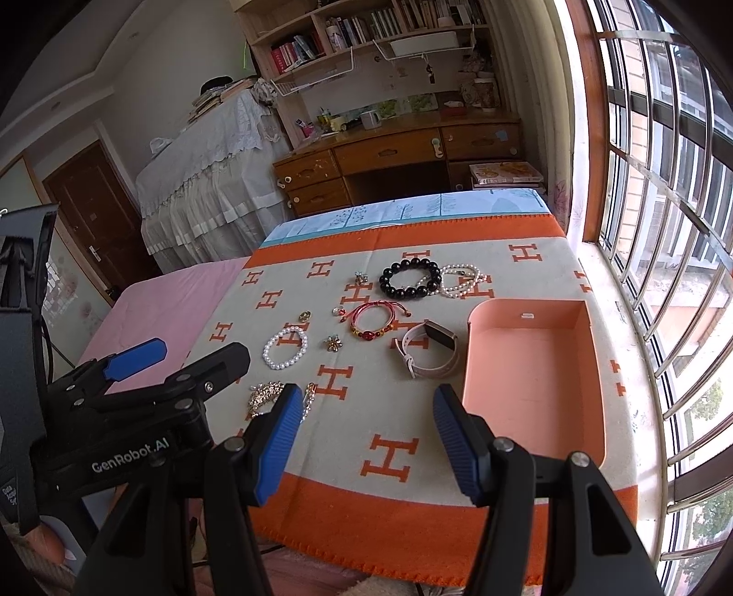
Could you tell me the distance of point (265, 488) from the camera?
6.8cm

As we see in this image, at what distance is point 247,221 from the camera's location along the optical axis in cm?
143.5

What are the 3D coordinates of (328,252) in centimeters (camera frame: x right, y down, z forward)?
(-7.6, -12.3, 53.3)

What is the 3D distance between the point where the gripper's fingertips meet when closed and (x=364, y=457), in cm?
15.9

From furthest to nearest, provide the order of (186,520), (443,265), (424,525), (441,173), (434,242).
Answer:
1. (441,173)
2. (434,242)
3. (443,265)
4. (424,525)
5. (186,520)

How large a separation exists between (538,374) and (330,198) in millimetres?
1320

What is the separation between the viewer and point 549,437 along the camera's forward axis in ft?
0.655

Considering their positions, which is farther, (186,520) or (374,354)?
(374,354)

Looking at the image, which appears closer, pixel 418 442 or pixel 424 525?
pixel 424 525

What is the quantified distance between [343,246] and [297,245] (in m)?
0.132

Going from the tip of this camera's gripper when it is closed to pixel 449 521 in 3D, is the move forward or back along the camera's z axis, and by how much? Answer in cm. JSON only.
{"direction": "forward", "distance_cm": 5.5}

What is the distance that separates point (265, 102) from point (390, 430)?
65.53 inches

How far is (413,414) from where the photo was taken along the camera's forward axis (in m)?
0.268

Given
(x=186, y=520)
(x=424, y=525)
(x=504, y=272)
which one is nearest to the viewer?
(x=186, y=520)

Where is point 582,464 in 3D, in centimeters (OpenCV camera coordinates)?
(6.5, 4.5, 5.6)

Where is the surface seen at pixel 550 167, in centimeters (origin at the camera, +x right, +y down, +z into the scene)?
(53.6, -43.3, 60.4)

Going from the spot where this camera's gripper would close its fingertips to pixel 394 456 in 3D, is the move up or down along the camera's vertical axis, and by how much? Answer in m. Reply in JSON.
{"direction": "down", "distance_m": 0.098}

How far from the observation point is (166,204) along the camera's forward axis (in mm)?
1546

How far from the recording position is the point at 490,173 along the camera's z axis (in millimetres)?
820

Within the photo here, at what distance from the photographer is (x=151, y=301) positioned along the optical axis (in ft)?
3.500

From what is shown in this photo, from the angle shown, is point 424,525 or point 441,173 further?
point 441,173

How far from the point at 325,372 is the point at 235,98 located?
163.3 cm

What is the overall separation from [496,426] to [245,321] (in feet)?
1.382

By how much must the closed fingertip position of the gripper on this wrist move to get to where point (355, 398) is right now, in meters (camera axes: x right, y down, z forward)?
(-0.014, 0.055, 0.172)

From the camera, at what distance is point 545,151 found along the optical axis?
725 mm

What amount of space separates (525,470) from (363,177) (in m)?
1.485

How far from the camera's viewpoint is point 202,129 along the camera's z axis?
4.055 ft
